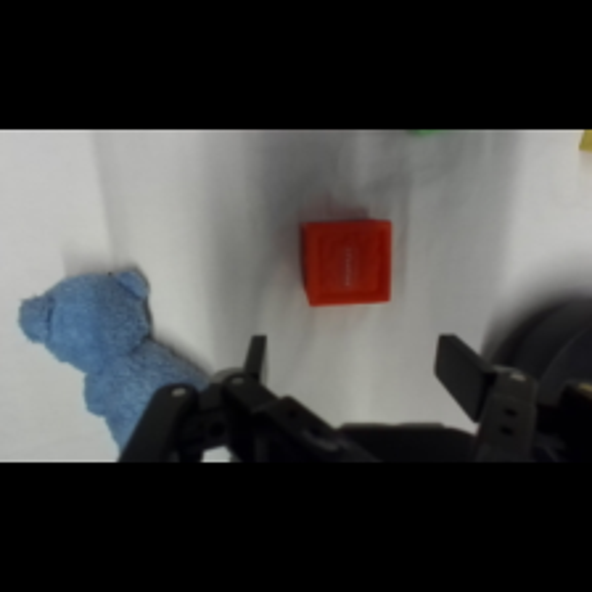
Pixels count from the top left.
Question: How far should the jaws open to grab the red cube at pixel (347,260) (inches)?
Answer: 2.3 inches

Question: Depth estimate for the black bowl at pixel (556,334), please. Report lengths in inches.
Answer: 9.0 inches

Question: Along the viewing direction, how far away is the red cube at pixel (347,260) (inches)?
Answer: 8.2 inches

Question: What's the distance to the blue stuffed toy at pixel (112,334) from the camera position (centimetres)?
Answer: 22.6 centimetres

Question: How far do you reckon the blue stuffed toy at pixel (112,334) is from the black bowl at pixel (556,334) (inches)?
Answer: 12.5 inches

